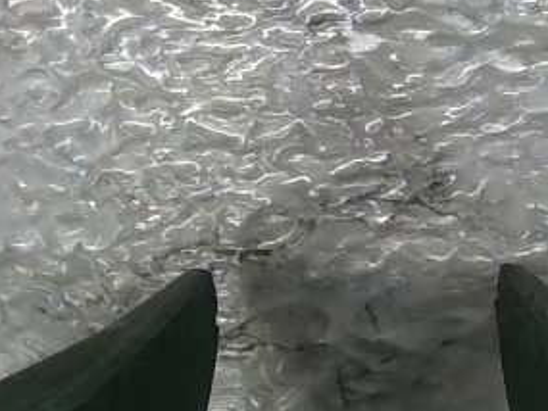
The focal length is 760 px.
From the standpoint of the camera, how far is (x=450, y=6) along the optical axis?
0.144m

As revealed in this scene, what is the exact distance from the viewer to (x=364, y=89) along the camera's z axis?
5.97 inches

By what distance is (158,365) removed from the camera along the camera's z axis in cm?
11.6

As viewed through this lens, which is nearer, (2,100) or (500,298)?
(500,298)

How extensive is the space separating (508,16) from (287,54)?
0.045 meters

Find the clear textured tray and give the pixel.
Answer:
(400, 89)

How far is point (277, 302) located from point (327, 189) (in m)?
0.028

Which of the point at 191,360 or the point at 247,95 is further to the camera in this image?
the point at 247,95

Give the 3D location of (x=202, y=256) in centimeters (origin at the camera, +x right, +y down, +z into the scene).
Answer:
(-1.5, 1.1, 16.9)

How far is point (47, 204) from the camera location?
0.583 ft

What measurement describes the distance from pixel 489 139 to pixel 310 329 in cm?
5.6

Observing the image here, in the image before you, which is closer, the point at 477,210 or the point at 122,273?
the point at 477,210

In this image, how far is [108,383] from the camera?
0.096m

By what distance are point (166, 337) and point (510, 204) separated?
72 mm

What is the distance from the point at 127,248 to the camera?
0.570 ft

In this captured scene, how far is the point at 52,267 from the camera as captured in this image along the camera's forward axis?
0.180 metres

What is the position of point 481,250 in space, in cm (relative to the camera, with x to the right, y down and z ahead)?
(4.2, 0.9, 15.0)

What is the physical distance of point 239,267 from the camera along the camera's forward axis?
0.167 metres
